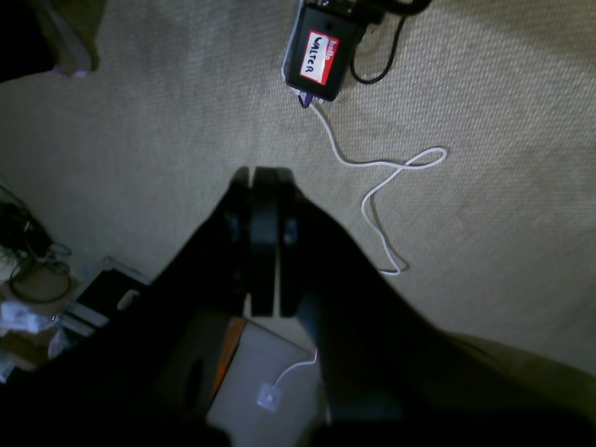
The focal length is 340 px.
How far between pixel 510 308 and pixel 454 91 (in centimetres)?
28.1

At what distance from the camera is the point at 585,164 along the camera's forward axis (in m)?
0.30

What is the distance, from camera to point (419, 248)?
1.352 feet

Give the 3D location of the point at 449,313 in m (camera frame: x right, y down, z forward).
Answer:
(0.199, 0.119, 0.468)

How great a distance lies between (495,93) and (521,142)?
51mm

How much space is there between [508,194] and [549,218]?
46 millimetres

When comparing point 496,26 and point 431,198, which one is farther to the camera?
point 431,198

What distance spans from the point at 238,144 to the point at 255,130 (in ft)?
0.10

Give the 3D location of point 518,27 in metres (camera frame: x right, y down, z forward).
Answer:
(0.158, -0.142, 0.257)

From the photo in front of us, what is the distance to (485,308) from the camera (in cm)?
44.4

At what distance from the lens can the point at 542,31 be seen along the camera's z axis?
25.6 centimetres

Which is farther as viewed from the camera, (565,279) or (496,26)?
(565,279)

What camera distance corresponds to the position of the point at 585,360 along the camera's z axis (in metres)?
0.45

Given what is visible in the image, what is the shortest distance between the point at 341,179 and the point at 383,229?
8.0cm

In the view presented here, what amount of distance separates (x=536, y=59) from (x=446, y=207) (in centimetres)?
14.7

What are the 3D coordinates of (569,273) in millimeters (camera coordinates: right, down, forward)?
(281, 52, 377)

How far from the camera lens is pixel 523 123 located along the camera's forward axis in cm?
29.7

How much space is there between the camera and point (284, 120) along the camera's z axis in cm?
36.2

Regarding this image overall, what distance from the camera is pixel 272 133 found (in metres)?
0.38

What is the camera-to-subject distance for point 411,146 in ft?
1.10
